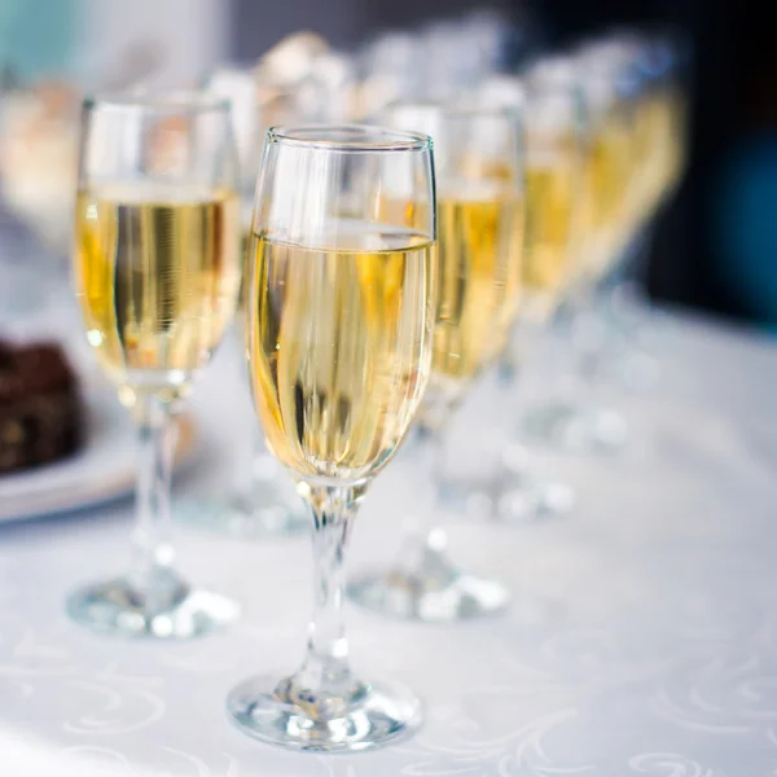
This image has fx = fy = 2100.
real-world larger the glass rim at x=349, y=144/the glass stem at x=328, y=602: the glass stem
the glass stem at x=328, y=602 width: 8 millimetres
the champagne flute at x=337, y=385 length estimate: 183 millimetres
